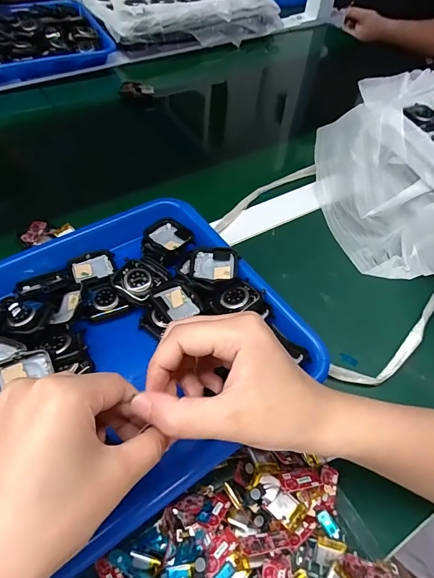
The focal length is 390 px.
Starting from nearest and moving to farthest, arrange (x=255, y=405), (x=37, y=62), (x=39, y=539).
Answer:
1. (x=39, y=539)
2. (x=255, y=405)
3. (x=37, y=62)

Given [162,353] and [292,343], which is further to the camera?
[292,343]

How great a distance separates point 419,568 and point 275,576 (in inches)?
21.11

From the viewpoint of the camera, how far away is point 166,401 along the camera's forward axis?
202mm

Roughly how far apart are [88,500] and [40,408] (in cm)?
4.4

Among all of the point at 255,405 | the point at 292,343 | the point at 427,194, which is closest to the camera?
the point at 255,405

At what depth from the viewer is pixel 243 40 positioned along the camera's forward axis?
720 millimetres

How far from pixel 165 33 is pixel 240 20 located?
5.80 inches

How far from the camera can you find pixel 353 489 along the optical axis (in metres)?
0.289

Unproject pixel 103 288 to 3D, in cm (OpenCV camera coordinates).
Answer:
(-10.1, -0.1, 34.9)

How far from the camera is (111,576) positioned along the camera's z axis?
0.241 m

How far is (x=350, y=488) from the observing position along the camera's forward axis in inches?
11.35

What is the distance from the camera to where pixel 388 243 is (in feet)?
1.355

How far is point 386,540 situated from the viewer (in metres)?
0.273

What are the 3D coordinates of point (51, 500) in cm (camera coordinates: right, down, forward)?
(-6.5, 8.4, 15.4)

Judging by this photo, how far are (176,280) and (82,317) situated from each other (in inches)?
3.38

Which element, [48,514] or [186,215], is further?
[186,215]

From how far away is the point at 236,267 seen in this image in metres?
0.356

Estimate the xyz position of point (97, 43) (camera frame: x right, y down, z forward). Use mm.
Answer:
(-194, -400, 637)

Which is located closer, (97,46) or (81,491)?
(81,491)

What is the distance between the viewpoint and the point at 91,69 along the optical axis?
65.0 centimetres

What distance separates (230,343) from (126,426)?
0.254ft

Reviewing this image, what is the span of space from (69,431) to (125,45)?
0.677m
